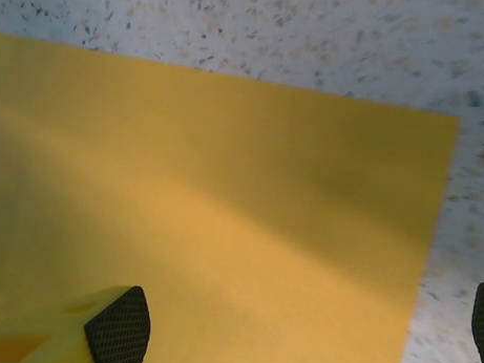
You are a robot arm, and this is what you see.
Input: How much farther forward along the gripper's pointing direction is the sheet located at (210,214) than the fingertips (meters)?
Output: 0.046 m
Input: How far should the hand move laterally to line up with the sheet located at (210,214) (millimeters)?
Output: left by 33 mm
